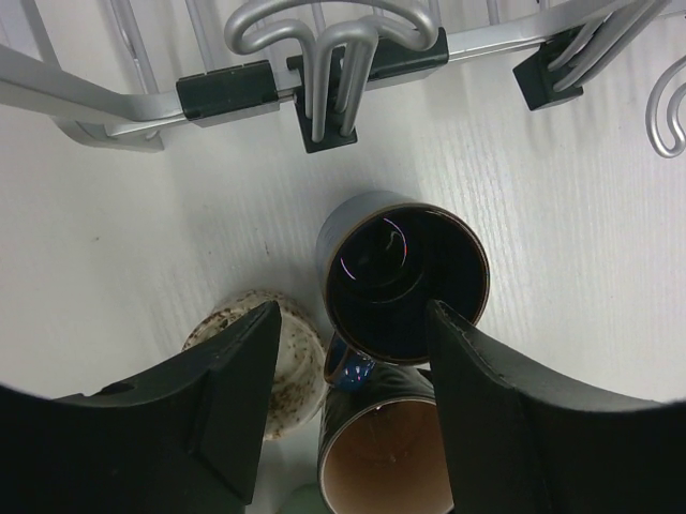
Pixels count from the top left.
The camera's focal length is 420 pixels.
Depth-wise, which is further back, the spot at <298, 403> or the spot at <576, 372>?

spot at <576, 372>

What is the Euclidean distance between the spot at <16, 231> and the spot at <613, 300> in centimetres?

33.8

How far apart are the spot at <24, 210> and the spot at <576, 372> in real space, point to point in centimetres?

32.8

ok so the spot at <306, 93> and the spot at <16, 231>, which one is further away from the camera in this shot

spot at <16, 231>

